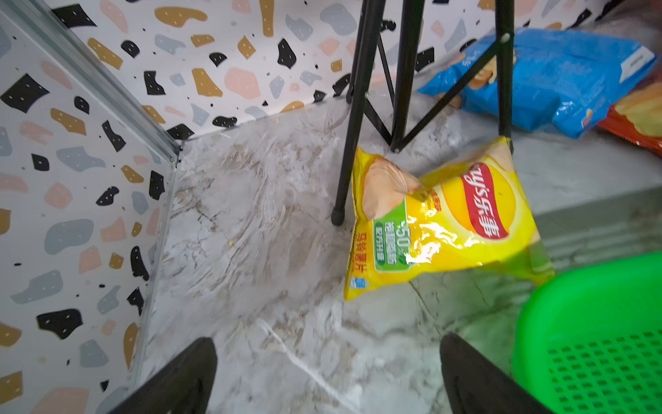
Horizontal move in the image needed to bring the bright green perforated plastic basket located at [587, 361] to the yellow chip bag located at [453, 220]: left.
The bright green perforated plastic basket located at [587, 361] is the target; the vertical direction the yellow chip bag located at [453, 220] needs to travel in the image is down.
